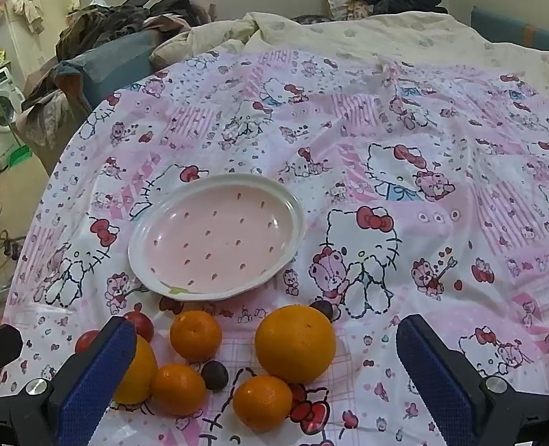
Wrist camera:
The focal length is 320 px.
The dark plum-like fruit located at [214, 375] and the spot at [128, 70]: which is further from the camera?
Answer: The spot at [128, 70] is further away.
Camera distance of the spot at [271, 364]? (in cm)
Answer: 21.9 centimeters or so.
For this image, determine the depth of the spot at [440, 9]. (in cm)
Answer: 114.4 centimeters, roughly.
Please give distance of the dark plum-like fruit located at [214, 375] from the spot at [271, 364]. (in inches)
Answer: ~2.0 inches
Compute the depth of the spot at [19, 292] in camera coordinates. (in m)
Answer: Around 0.350 meters.
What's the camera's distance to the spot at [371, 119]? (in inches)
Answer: Somewhere near 20.8 inches.
